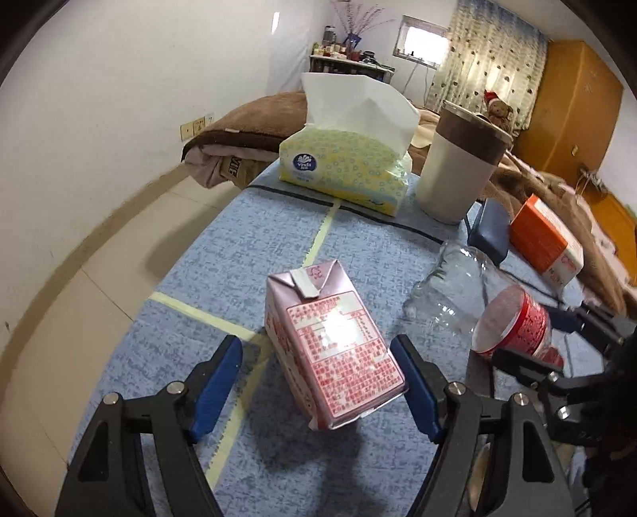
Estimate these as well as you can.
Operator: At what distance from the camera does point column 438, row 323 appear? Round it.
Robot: ~16 cm.
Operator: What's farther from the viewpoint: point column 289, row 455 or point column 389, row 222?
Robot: Point column 389, row 222.
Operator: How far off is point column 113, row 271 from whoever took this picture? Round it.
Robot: ~68 cm.
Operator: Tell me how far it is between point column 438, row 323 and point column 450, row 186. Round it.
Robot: ~15 cm.
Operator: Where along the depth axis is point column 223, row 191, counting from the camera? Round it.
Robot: ~103 cm.
